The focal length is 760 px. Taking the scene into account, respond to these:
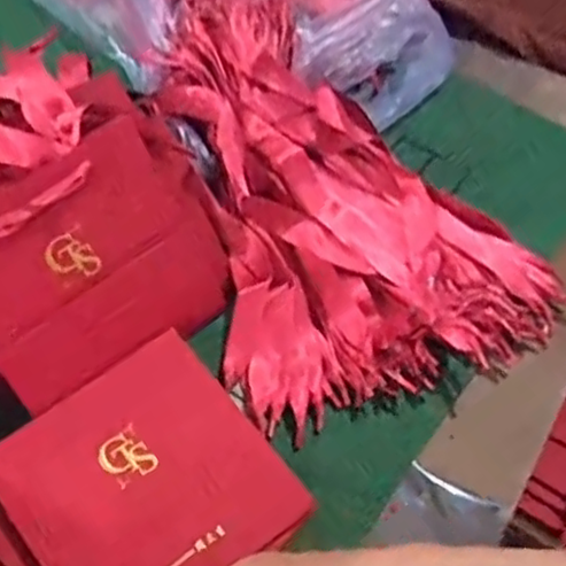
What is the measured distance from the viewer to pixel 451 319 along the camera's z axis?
1.521 ft

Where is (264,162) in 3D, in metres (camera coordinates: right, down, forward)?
(-0.012, -0.078, 0.505)

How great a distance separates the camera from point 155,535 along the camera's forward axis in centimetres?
40.5

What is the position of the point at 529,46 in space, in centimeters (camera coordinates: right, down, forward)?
(20.3, -19.3, 65.2)

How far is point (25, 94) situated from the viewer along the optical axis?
460 millimetres

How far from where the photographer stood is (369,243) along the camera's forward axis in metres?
0.501

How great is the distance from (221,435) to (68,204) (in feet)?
0.514

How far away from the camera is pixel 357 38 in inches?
21.50

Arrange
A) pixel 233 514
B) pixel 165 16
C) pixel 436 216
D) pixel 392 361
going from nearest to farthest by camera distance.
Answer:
pixel 233 514 < pixel 392 361 < pixel 436 216 < pixel 165 16

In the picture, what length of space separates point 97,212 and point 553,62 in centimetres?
42.4

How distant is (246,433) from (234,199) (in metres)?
0.156

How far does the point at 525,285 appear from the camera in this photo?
0.493 metres

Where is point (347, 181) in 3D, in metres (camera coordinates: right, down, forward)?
(0.043, -0.067, 0.519)

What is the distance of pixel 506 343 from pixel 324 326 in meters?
0.115

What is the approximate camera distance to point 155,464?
1.397 feet

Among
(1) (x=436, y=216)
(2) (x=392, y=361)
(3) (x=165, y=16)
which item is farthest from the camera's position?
(3) (x=165, y=16)

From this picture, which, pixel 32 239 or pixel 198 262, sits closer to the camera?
pixel 32 239

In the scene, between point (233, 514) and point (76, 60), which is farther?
point (76, 60)

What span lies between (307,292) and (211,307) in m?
0.063

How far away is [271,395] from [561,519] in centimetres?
37.8

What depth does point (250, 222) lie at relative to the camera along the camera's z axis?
499 mm

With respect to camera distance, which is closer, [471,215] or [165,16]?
[471,215]

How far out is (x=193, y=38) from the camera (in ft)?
1.817
